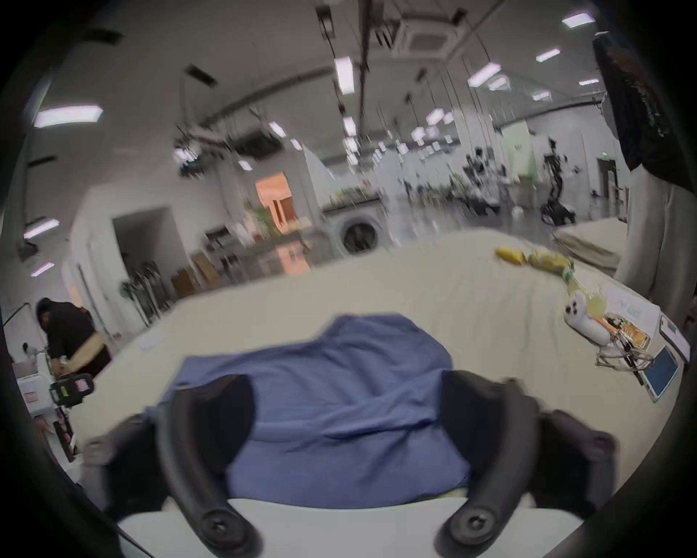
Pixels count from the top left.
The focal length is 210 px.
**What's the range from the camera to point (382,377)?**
1.0 ft

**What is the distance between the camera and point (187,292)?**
14.2 ft

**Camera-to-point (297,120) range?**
21.7 ft

